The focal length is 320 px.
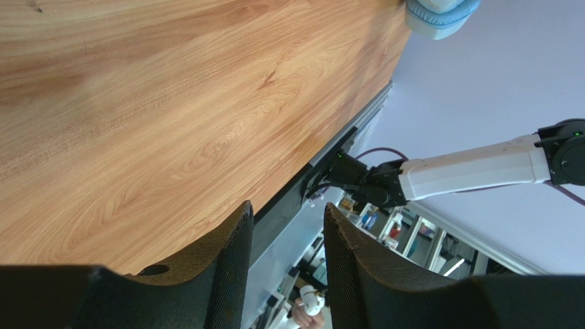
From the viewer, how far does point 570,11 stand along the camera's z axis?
0.533m

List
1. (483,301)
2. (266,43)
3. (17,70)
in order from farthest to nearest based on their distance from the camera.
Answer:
(266,43)
(17,70)
(483,301)

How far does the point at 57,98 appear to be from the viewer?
124mm

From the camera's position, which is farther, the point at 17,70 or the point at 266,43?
the point at 266,43

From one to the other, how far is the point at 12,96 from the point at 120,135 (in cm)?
5.2

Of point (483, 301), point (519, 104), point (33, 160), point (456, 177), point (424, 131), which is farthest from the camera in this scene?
point (424, 131)

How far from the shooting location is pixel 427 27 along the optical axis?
0.436 m

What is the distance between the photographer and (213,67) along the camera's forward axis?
0.194 metres

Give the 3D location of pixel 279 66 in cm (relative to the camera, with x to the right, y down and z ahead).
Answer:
(-1.1, -8.0, 26.4)

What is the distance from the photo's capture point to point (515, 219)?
0.789 metres

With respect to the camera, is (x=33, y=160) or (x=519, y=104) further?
(x=519, y=104)

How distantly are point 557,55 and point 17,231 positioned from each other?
0.770 m

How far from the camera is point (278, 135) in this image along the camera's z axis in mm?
340

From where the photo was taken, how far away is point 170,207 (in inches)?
9.25

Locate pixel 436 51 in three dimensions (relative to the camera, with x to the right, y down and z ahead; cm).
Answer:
(30.3, -23.7, 67.4)

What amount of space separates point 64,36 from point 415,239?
472.1 cm

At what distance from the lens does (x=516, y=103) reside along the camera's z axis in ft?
2.134

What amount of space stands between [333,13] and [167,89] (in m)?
0.193

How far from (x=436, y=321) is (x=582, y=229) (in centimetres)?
93.2

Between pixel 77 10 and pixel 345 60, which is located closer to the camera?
pixel 77 10

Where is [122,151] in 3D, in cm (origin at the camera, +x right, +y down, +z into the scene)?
(-8.9, -0.7, 16.7)

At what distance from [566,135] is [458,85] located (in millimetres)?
326

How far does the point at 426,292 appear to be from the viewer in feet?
0.138
